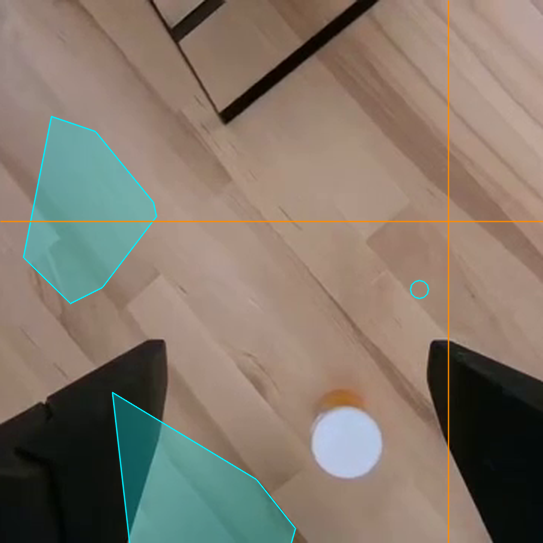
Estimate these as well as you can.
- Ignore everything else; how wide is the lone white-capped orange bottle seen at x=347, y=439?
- 0.04 m
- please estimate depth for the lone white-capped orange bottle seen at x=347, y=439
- 0.31 m
